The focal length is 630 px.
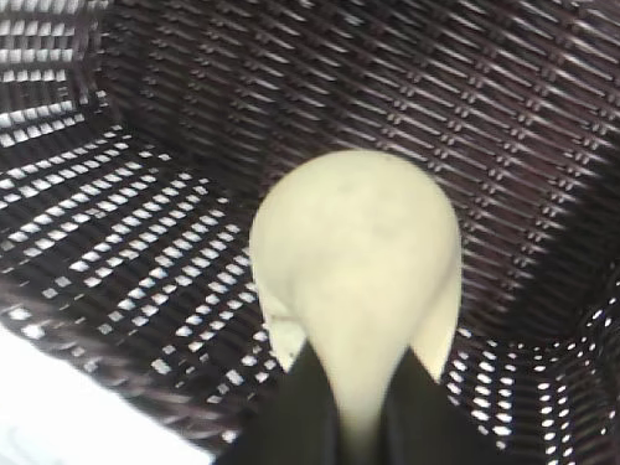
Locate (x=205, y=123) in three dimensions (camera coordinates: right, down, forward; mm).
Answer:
(-42, -44, 256)

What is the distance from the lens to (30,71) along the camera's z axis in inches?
9.74

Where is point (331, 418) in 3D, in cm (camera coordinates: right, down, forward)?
(0.3, 2.4, 8.5)

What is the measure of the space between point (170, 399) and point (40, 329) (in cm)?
4.7

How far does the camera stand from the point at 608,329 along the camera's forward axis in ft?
0.717

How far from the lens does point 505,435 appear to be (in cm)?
21.5

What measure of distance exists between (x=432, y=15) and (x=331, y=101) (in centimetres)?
4.7

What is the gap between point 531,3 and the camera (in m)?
0.209

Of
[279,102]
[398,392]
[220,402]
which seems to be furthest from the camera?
[279,102]

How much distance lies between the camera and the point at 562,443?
0.676 feet

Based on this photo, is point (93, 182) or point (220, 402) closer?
point (220, 402)

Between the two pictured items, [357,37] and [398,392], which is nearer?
[398,392]

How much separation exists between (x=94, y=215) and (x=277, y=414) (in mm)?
172

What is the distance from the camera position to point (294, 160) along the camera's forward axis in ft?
0.813

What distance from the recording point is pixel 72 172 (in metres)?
0.248

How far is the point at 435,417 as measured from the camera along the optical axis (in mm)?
84

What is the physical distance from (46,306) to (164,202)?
62 mm

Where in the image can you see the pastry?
(356, 251)
